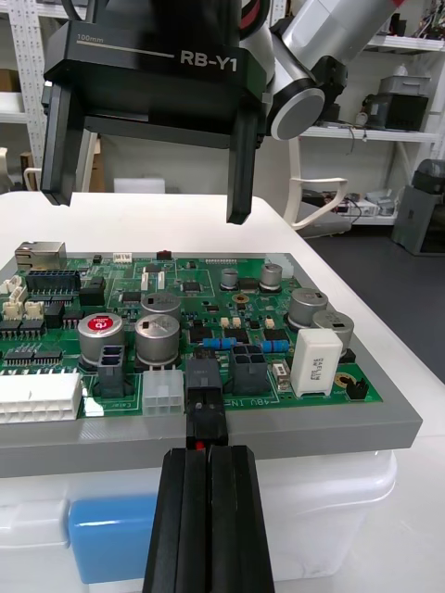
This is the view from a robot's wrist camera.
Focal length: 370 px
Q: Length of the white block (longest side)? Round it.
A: 0.03 metres
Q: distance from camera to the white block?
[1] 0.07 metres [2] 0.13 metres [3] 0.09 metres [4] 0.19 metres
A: 2
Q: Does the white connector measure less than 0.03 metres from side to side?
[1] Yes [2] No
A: 1
